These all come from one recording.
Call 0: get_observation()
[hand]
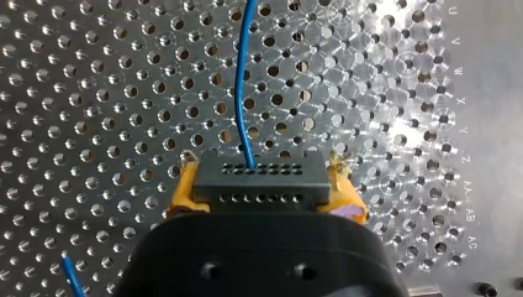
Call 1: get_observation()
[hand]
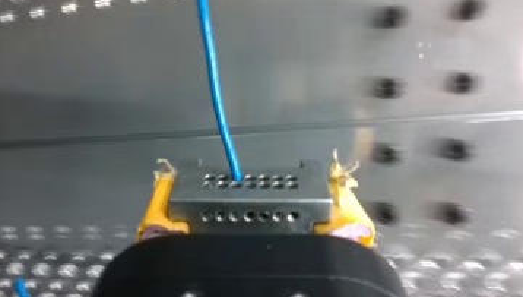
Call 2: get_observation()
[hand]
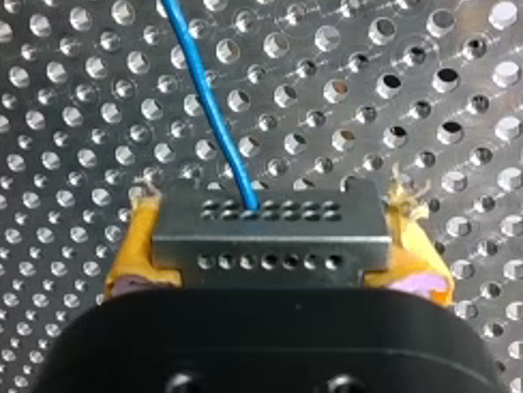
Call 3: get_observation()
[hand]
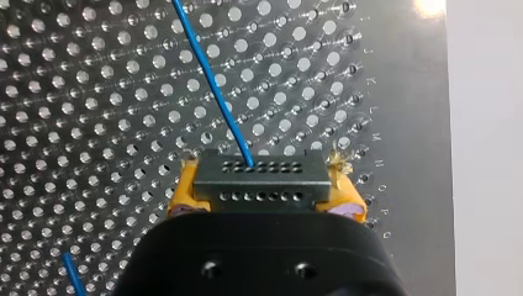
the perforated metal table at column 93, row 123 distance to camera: 11.2 inches.
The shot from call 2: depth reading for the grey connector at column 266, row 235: 4.6 inches.
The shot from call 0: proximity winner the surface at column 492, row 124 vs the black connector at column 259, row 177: The black connector at column 259, row 177.
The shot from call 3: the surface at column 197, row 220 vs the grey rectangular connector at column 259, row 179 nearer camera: The surface at column 197, row 220.
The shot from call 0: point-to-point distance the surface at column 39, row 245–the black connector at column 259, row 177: 9.3 inches.
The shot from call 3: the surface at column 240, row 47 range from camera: 10.0 inches.
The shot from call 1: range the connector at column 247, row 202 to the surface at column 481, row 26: 5.6 inches.
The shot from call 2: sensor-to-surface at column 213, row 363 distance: 3.0 inches.
